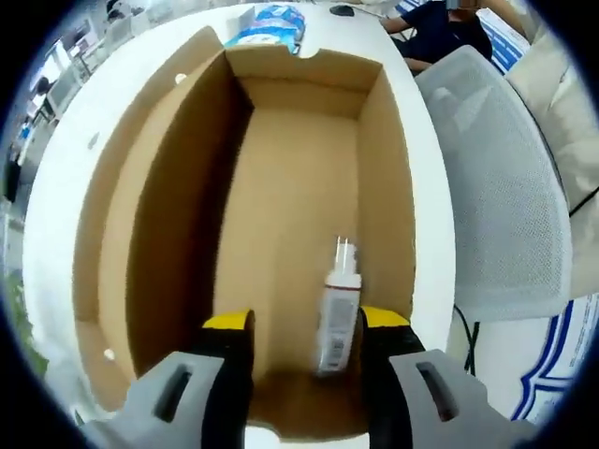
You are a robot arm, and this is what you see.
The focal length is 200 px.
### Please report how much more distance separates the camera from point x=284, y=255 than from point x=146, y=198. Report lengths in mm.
By about 81 mm.

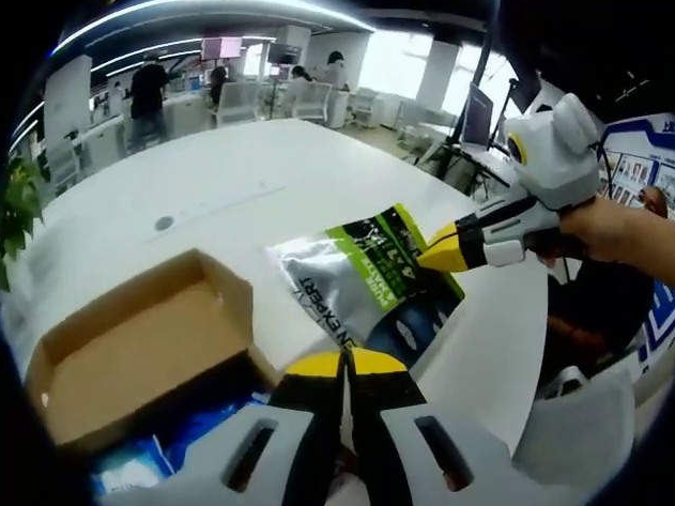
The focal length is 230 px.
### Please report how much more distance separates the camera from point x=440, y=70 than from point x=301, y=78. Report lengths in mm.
By about 898 mm.

